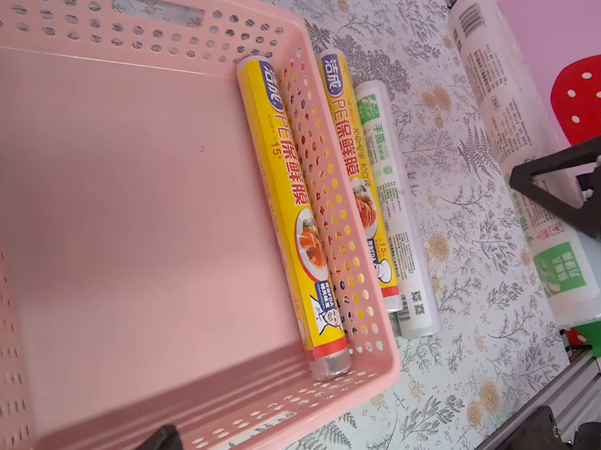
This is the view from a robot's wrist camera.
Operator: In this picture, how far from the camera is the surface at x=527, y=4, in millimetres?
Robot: Approximately 598mm.
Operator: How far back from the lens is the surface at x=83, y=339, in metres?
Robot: It's about 0.279m away.
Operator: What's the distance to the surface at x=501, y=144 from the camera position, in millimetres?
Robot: Around 265mm.
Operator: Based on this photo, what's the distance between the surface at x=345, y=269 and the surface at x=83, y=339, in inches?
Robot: About 8.2in.
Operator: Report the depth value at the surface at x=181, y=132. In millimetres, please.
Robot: Roughly 356mm from the viewpoint.
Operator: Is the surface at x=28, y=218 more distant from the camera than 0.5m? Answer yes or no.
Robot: no
